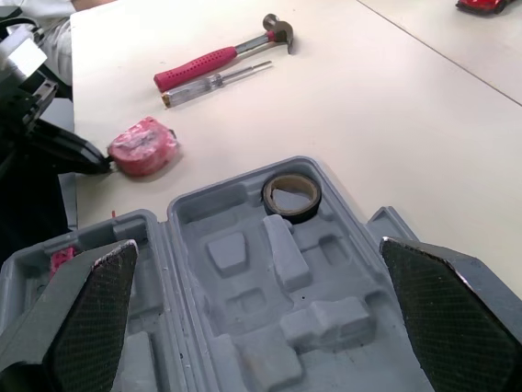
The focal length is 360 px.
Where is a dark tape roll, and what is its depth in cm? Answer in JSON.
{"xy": [288, 181], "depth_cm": 27.5}
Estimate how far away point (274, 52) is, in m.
0.42
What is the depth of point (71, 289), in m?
0.07
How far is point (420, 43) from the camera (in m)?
0.38
